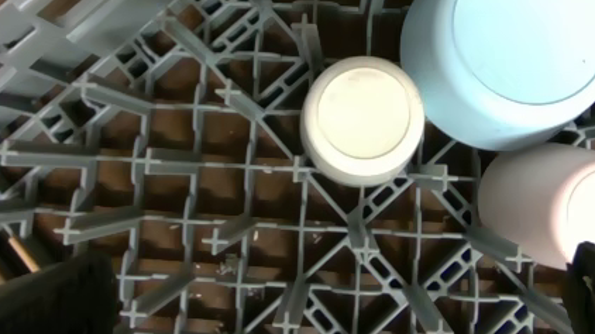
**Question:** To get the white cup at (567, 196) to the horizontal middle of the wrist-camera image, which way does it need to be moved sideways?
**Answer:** Left

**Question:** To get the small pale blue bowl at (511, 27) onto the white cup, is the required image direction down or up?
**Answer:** Down

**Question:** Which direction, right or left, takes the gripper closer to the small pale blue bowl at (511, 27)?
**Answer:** Right

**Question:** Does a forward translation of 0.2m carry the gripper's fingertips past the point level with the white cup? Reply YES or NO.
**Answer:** YES

